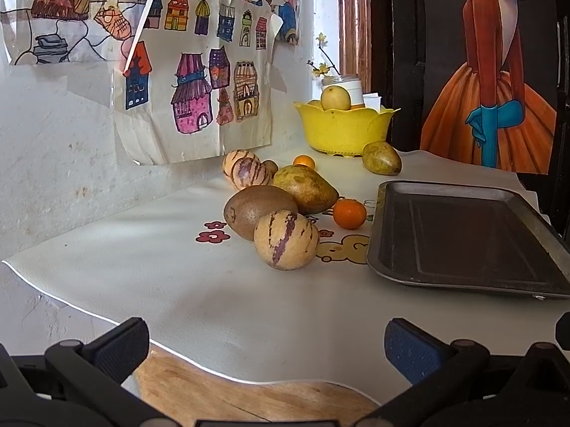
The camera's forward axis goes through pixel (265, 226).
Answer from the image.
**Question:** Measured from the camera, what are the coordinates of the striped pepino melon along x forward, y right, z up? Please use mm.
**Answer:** [253, 14, -5]

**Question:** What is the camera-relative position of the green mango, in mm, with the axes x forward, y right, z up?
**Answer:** [370, 40, 45]

